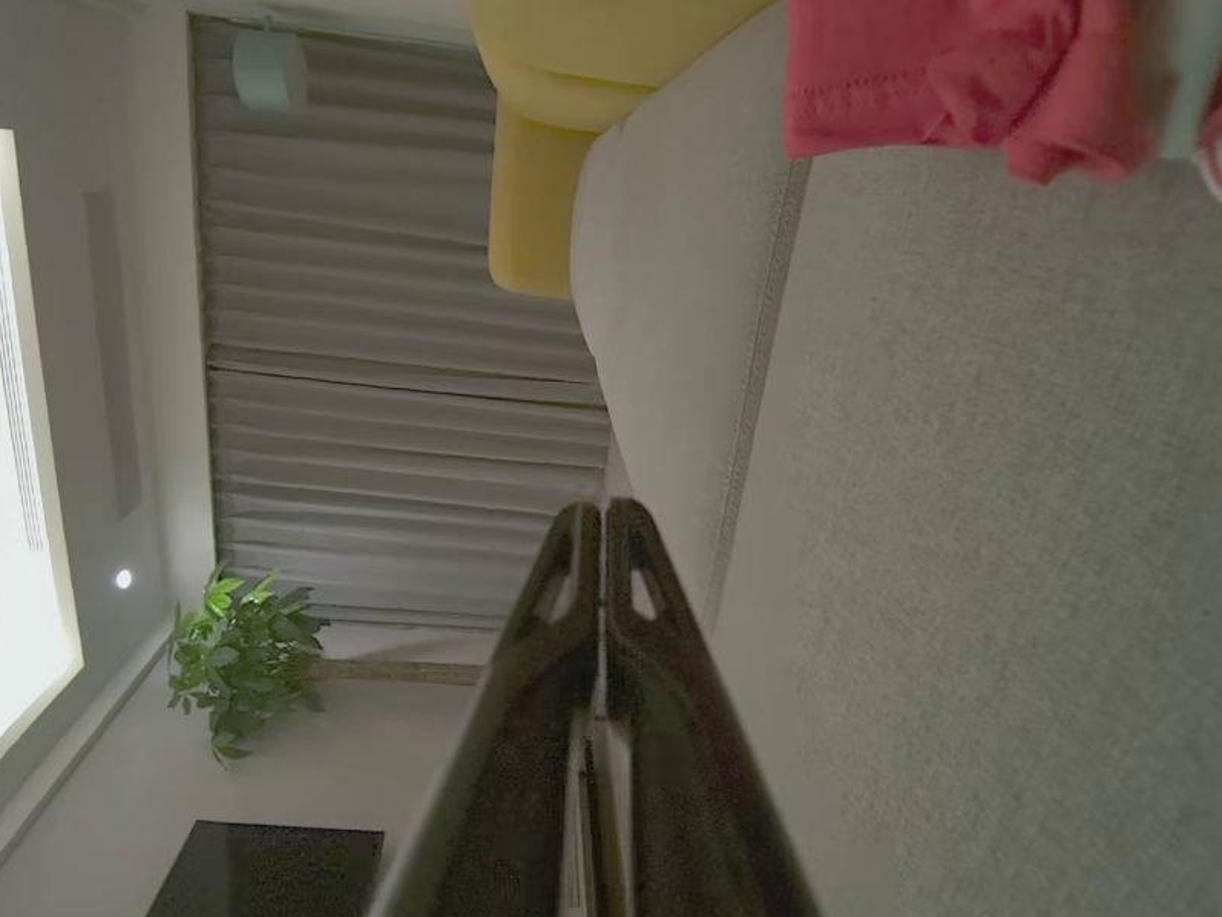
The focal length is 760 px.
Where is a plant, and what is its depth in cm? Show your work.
Pixel: (243, 644)
Opposite edges: (236, 759), (251, 587)
Size in the image = √((251 − 236)² + (759 − 587)²) = 173 px
Actual size ≈ 73.5 cm
Depth = focal length × actual size / size in the image = 760 × 73.5 / 173 = 322.9 cm
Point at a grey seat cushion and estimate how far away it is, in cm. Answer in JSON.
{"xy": [692, 184], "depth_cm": 68.0}
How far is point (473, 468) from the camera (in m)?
3.937
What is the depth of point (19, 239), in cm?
264.1
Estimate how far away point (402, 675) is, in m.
3.497
